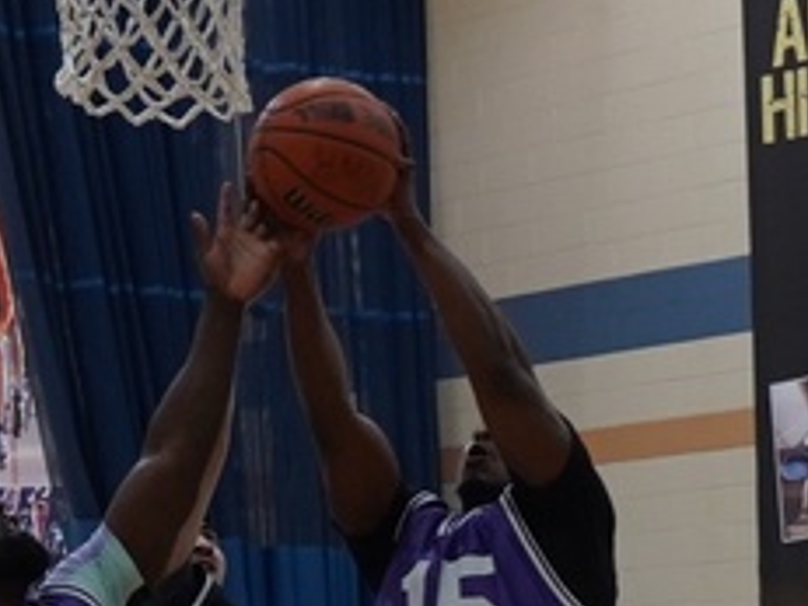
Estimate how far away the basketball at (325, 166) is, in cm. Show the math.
Edge pixels: (245, 156), (405, 156)
Real size ~ 26.6 cm
Size in pixels = 405 - 245 = 160 px
Focal length ~ 3040 px
Depth = focal length * real size / size in pixels = 3040 * 26.6 / 160 = 505.4 cm
